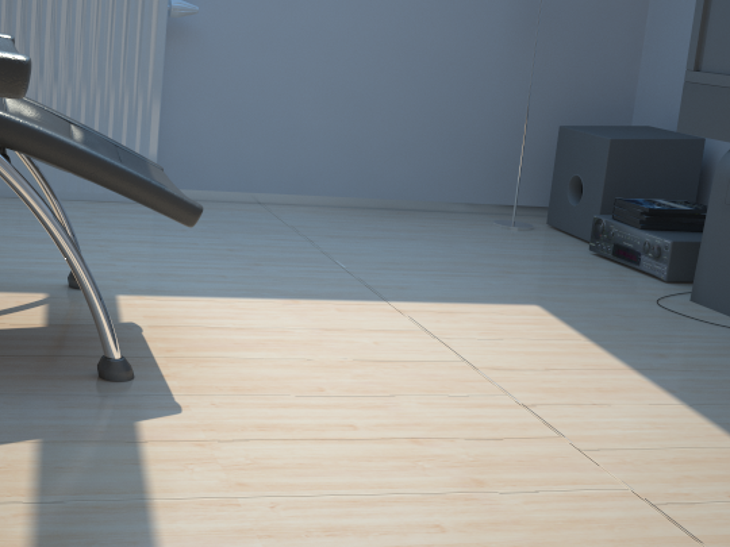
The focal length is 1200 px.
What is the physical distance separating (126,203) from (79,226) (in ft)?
1.75

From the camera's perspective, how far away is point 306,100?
4.71 metres

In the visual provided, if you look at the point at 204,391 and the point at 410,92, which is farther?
the point at 410,92

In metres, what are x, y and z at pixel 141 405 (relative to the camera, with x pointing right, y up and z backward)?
(-0.43, -0.25, -2.29)

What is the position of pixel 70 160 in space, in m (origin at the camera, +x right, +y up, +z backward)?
(-0.59, 0.23, -2.36)

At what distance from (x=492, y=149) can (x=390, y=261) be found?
130 centimetres

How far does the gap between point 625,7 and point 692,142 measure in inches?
31.6

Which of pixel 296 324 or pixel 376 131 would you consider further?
pixel 376 131

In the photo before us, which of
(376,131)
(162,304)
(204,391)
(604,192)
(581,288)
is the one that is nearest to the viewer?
(204,391)

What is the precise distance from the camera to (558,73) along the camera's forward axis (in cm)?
503

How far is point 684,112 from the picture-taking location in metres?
3.86

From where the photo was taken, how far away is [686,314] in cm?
358

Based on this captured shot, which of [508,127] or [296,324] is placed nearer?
[296,324]

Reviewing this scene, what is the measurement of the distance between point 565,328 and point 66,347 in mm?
1353

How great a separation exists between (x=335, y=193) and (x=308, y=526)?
308 cm

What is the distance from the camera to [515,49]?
16.2 ft

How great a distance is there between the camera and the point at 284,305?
3.17m

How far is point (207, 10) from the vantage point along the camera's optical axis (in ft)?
14.8

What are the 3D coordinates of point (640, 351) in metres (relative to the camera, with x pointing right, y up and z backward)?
(0.69, -0.20, -3.10)

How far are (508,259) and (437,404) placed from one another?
1.69 meters

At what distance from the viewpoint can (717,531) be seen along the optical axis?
2014 millimetres

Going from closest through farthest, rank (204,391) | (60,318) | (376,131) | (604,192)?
(204,391) → (60,318) → (604,192) → (376,131)

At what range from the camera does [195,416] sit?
2.27 metres
